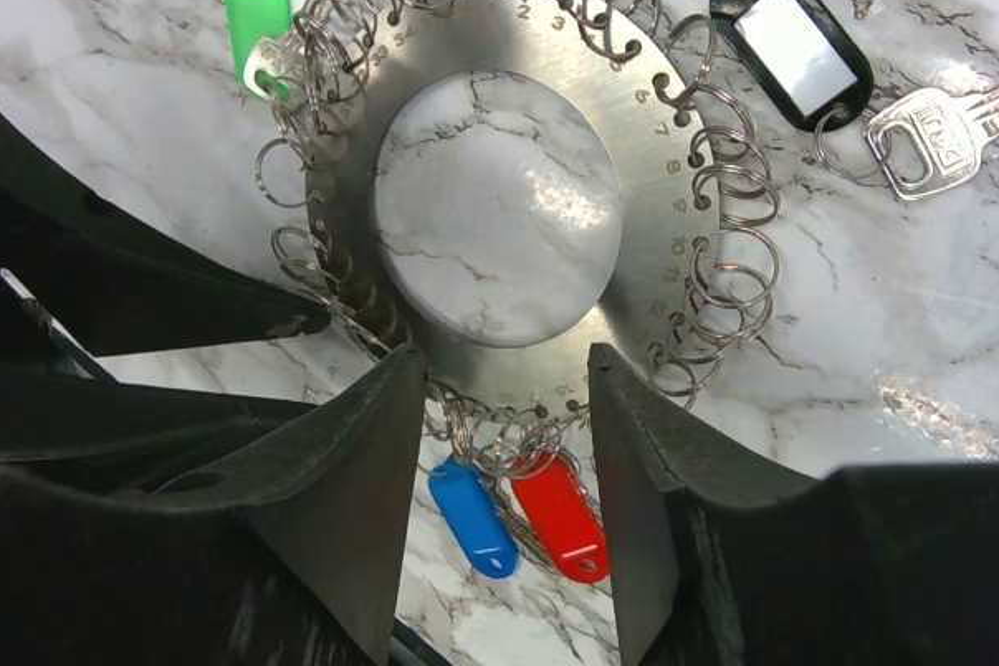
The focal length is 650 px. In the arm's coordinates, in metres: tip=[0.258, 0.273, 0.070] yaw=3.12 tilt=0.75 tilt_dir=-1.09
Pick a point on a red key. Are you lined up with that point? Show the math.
Red key: pixel (553, 501)
Going straight down, the gripper lands at: (585, 298)
Error right in the image ≈ -0.009 m
Error up in the image ≈ -0.071 m
Image right, in the arm's axes = (cos(yaw), sin(yaw)) = (cos(3.12), sin(3.12)) = (-1.000, 0.022)
Image up, in the arm's axes = (-sin(yaw), cos(yaw)) = (-0.022, -1.000)
Move = error right × image right + error up × image up = -0.009 × (-1.000, 0.022) + (-0.071) × (-0.022, -1.000) = (0.011, 0.071) m
Goal = tip + move = (0.258, 0.273) + (0.011, 0.071) = (0.269, 0.344) m
Length of the move = √(0.011² + 0.071²) = 0.072 m
Lined up (within 0.02 m)? 0.072 ≥ 0.02, so no
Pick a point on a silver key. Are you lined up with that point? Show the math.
Silver key: pixel (950, 129)
Going straight down, the gripper lands at: (585, 298)
Error right in the image ≈ 0.090 m
Error up in the image ≈ 0.051 m
Image right, in the arm's axes = (cos(yaw), sin(yaw)) = (cos(3.12), sin(3.12)) = (-1.000, 0.022)
Image up, in the arm's axes = (-sin(yaw), cos(yaw)) = (-0.022, -1.000)
Move = error right × image right + error up × image up = 0.090 × (-1.000, 0.022) + 0.051 × (-0.022, -1.000) = (-0.091, -0.049) m
Goal = tip + move = (0.258, 0.273) + (-0.091, -0.049) = (0.167, 0.224) m
Length of the move = √((-0.091)² + (-0.049)²) = 0.103 m
Lined up (within 0.02 m)? 0.103 ≥ 0.02, so no
